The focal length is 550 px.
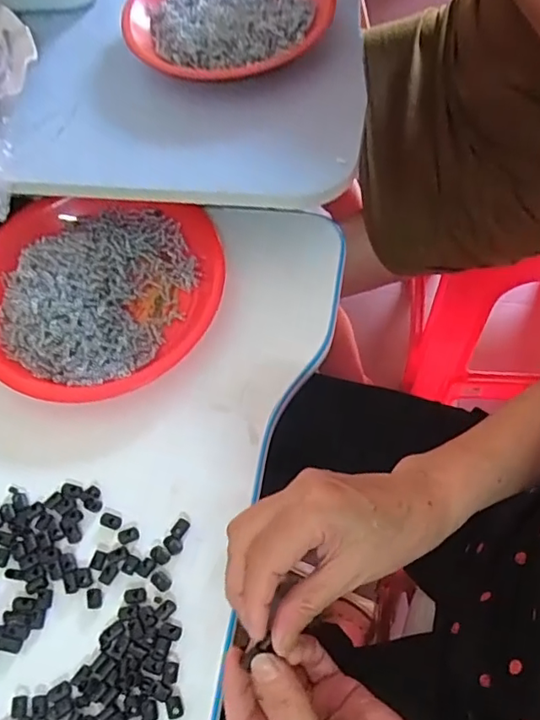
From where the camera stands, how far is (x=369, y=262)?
0.75 metres

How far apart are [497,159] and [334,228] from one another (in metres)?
0.25

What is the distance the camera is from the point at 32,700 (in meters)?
0.39

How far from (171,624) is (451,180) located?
0.56m

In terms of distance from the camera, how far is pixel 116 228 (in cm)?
59.1

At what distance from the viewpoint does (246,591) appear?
0.27m

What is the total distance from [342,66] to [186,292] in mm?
238

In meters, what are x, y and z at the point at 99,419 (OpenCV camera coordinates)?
(-0.139, 0.055, 0.478)

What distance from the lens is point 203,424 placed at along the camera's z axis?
478mm

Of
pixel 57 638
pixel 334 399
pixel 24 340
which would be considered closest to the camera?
pixel 57 638

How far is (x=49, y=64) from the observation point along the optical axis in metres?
0.69

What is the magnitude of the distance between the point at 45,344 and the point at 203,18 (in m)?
0.35

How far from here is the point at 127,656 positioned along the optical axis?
38.6 cm

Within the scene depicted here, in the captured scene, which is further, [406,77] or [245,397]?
[406,77]

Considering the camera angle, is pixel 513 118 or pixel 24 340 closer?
pixel 24 340

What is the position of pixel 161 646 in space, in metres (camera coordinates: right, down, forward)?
(-0.080, 0.213, 0.387)

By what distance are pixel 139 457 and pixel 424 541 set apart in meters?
0.26

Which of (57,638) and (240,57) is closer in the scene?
(57,638)

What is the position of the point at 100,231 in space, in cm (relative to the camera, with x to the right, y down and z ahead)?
(-15.8, -11.4, 58.4)

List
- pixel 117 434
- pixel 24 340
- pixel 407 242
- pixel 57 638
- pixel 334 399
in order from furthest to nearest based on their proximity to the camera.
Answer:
pixel 407 242, pixel 334 399, pixel 24 340, pixel 117 434, pixel 57 638

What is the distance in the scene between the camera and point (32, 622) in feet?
1.35

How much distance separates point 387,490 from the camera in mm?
289

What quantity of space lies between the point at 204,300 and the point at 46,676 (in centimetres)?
33.6
